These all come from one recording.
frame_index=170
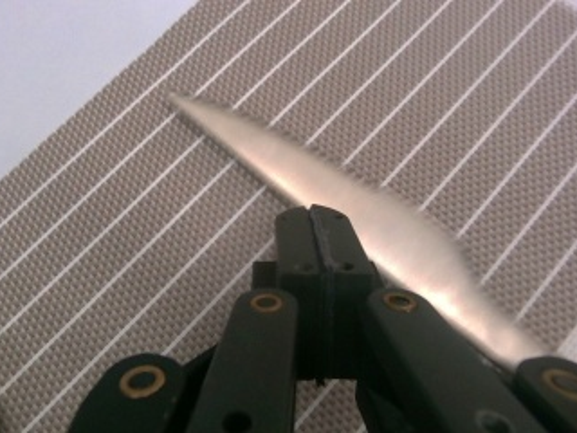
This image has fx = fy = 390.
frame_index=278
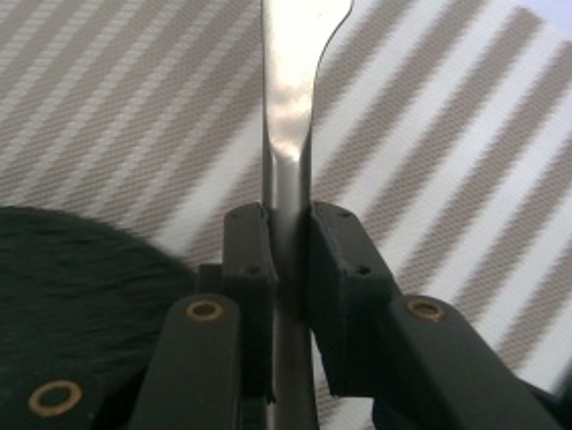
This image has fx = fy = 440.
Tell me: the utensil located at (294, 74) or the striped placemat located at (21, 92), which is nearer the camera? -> The utensil
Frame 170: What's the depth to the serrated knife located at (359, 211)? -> 11.2 cm
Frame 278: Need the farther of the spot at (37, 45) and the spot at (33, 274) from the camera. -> The spot at (37, 45)
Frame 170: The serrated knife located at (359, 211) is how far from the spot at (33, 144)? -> 10.4 cm
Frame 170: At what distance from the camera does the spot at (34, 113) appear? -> 12.4 cm
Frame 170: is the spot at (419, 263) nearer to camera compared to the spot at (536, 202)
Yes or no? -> Yes
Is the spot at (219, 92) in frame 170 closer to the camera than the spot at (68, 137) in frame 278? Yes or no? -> Yes
